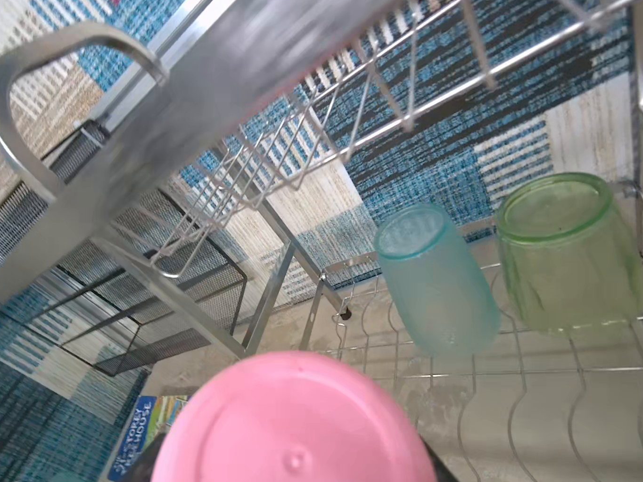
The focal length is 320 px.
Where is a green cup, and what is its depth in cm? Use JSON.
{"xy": [571, 262], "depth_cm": 21.5}
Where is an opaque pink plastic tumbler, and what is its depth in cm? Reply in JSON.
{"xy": [294, 472], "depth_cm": 6.3}
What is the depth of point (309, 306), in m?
0.543
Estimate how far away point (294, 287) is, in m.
0.575
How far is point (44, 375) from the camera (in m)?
0.631
